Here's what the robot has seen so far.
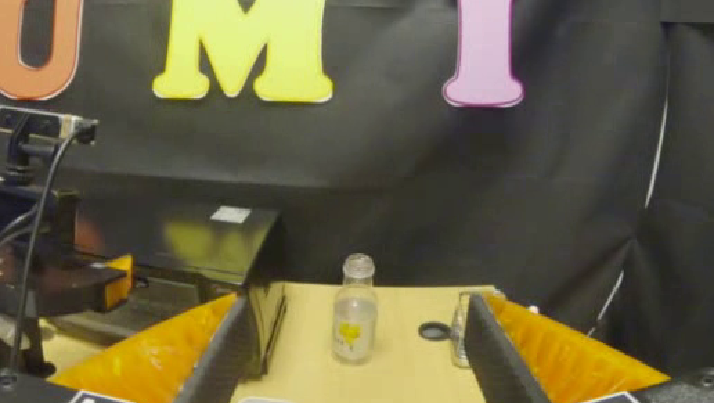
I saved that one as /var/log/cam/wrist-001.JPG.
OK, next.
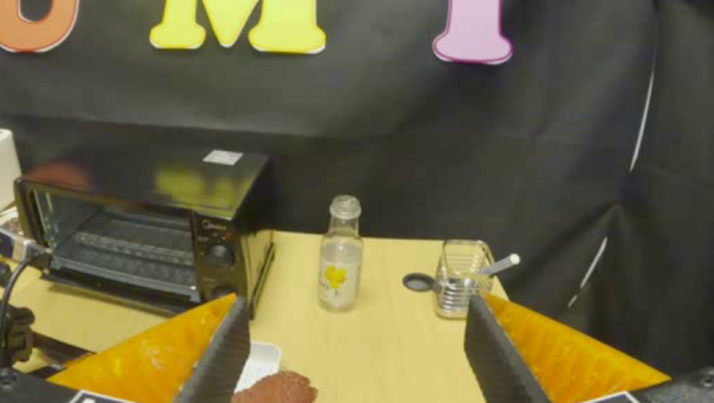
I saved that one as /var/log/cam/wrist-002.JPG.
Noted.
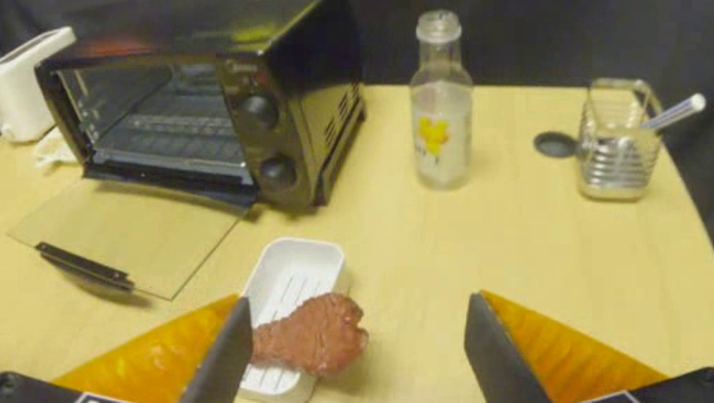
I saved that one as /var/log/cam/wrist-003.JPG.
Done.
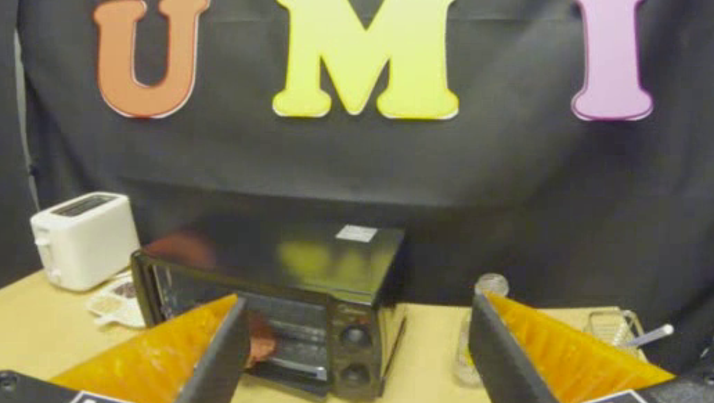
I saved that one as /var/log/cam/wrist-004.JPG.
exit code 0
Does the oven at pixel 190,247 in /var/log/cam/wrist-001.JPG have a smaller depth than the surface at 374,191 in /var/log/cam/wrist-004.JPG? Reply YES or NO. YES
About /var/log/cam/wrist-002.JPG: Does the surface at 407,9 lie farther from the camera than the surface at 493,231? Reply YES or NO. NO
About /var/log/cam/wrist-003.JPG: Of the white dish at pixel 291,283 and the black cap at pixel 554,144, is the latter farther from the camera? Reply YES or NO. YES
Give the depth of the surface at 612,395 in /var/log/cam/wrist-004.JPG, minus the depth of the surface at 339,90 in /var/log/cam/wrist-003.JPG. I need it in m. -0.398 m
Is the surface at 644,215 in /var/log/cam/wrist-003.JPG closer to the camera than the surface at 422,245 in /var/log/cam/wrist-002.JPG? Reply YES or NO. YES
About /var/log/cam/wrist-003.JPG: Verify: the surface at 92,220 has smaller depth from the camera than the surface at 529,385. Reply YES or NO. NO
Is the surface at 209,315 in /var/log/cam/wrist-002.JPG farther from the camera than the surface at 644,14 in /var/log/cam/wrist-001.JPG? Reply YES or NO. NO
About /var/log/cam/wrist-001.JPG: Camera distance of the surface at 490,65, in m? 0.769 m
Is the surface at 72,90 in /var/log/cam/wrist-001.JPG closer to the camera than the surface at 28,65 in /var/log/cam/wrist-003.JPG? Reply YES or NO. NO
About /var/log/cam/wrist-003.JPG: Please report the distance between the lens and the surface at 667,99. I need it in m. 0.636 m
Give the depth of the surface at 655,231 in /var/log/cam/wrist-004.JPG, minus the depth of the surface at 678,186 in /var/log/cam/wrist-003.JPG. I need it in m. 0.329 m
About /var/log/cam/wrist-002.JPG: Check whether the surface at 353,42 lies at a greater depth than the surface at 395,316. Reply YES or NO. YES
